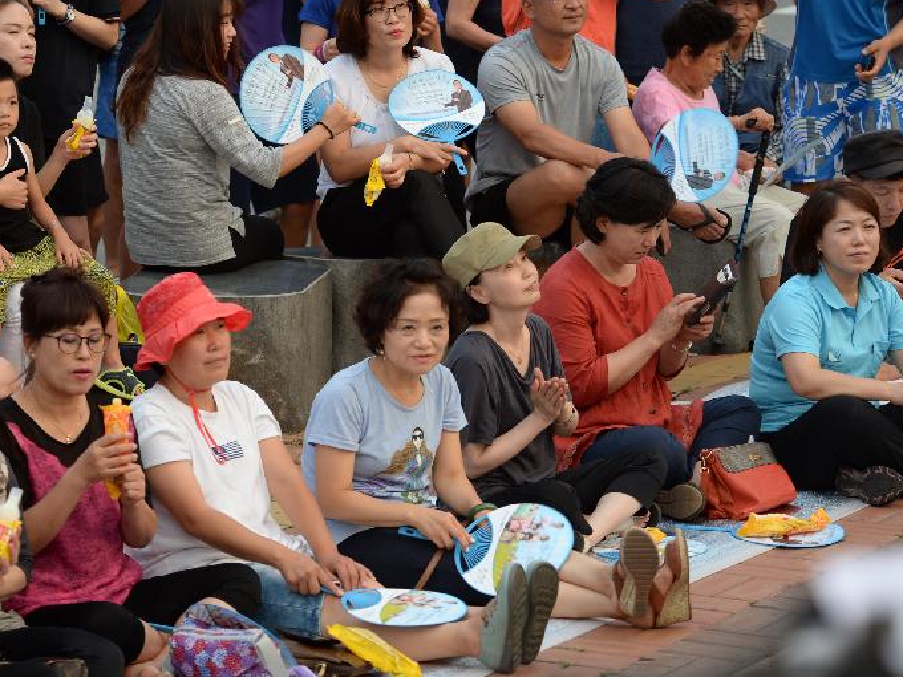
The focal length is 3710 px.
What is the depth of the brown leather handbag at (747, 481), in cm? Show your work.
Edges: (698, 484), (794, 484)
True size ≈ 31.0 cm
Size in the image = 794 - 698 = 96 px
Depth = focal length × true size / size in the image = 3710 × 31.0 / 96 = 1198.0 cm
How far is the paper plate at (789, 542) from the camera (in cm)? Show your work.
Edges: (738, 540), (841, 525)
True size ≈ 32.1 cm
Size in the image = √((841 - 738)² + (540 - 525)²) = 104 px
Depth = focal length × true size / size in the image = 3710 × 32.1 / 104 = 1145.1 cm
